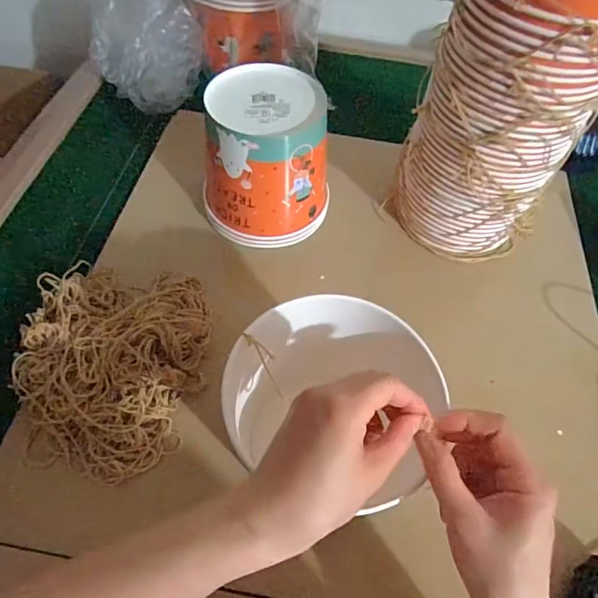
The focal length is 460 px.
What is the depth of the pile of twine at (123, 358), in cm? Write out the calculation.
Edge pixels: (105, 271), (106, 483)
Physical size ≈ 20.9 cm
Size in pixels = √((106 − 105)² + (483 − 271)²) = 212 px
Distance from the camera = focal length × physical size ÷ size in pixels = 460 × 20.9 ÷ 212 = 45.3 cm
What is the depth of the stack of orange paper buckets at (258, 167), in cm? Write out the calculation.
Edge pixels: (265, 63), (265, 248)
Physical size ≈ 21.8 cm
Size in pixels = 248 − 63 = 185 px
Distance from the camera = focal length × physical size ÷ size in pixels = 460 × 21.8 ÷ 185 = 54.2 cm
